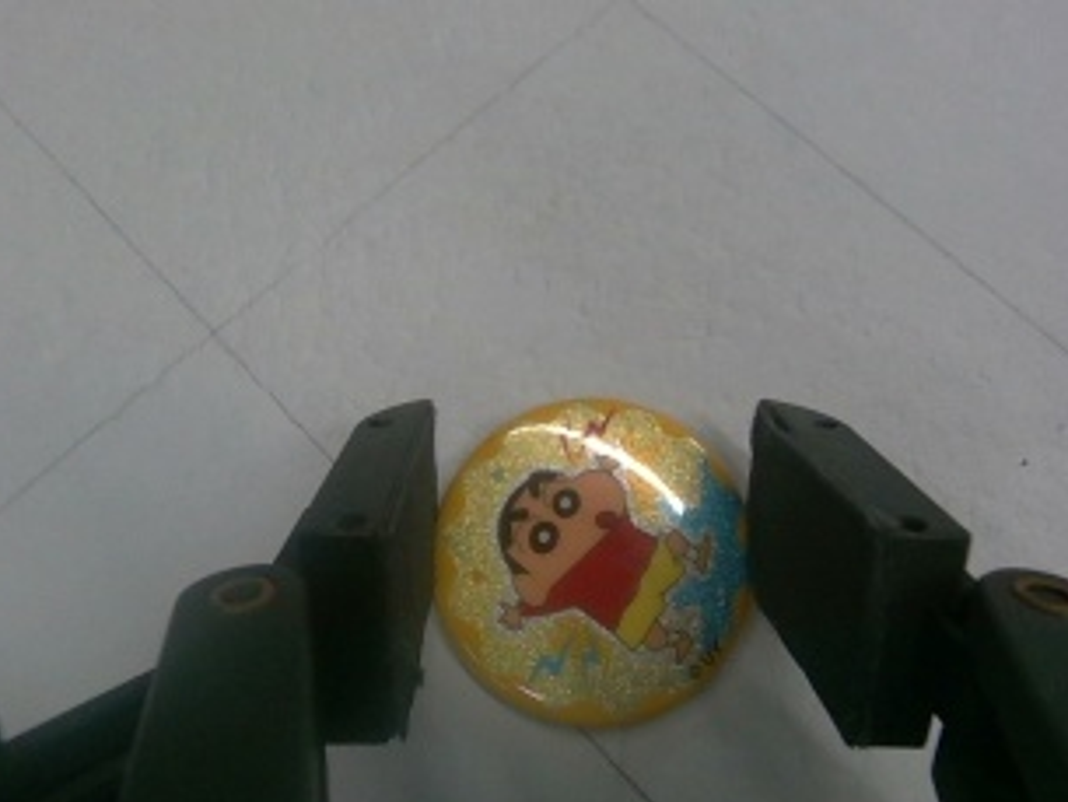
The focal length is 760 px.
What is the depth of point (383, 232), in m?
0.123
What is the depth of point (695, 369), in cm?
11.7
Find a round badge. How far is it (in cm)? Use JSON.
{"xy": [593, 600], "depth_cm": 8.5}
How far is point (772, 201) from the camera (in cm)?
12.5
